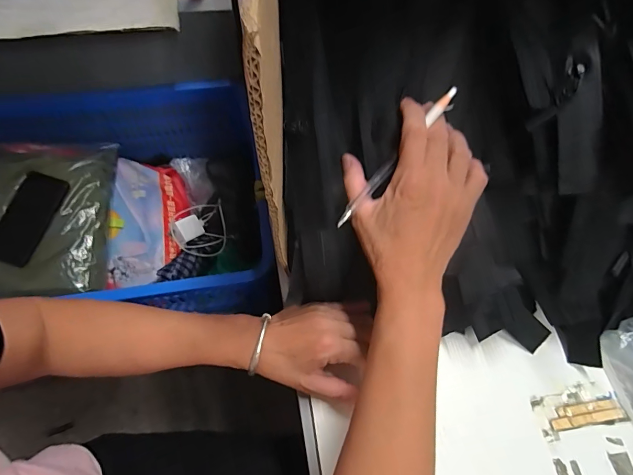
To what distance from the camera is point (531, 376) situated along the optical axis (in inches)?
14.85

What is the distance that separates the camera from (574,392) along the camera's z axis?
370 millimetres

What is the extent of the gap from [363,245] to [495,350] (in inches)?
7.74

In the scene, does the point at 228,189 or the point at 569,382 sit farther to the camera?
the point at 228,189

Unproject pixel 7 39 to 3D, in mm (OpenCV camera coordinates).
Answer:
(-443, -283, 568)

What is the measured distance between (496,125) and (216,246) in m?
0.577

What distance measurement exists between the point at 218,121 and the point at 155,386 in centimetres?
53.7

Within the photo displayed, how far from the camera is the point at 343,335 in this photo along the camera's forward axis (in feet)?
1.136

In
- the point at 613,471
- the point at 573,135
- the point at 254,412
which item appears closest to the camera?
the point at 573,135

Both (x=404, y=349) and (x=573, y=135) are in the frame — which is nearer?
(x=404, y=349)

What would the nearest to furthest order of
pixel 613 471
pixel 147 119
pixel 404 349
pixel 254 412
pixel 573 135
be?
1. pixel 404 349
2. pixel 573 135
3. pixel 613 471
4. pixel 254 412
5. pixel 147 119

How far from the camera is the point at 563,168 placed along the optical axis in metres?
0.309

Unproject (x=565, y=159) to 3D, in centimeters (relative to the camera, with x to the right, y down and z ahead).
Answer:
(20.4, -6.4, 30.8)

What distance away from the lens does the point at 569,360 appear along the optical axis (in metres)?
0.384

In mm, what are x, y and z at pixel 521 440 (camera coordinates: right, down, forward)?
(195, 193, 350)

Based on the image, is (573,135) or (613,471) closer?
(573,135)

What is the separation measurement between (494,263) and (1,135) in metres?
0.882

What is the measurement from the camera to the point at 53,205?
0.716m

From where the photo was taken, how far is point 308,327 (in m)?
0.348

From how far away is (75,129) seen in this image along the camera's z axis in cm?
77.4

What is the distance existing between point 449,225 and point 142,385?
631 millimetres

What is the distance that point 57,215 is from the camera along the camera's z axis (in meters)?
0.709

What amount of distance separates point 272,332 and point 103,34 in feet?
1.735
